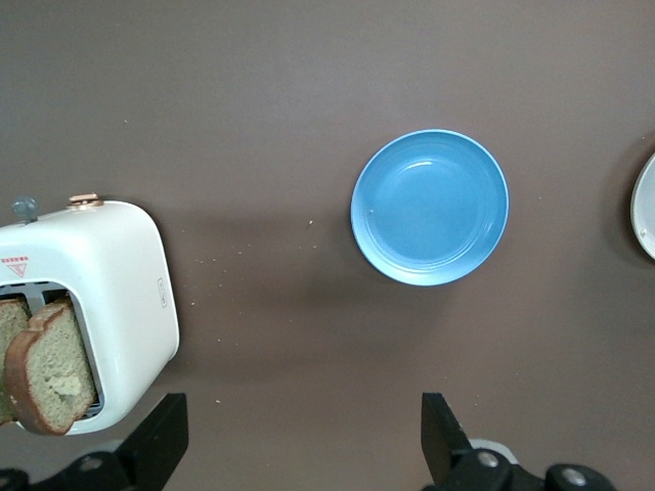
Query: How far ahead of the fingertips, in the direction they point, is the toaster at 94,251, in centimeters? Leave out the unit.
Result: 21.4
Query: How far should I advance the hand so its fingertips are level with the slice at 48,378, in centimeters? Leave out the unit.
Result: 17.2
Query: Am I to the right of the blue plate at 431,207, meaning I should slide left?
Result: No
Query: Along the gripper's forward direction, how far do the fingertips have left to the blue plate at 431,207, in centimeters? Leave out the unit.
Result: 35.6
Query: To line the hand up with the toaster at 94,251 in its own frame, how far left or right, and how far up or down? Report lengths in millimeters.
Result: 215 left, 43 up
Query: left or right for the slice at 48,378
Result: left
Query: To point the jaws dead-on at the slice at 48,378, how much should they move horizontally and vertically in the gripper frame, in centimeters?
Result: 23.6 left, 6.5 down
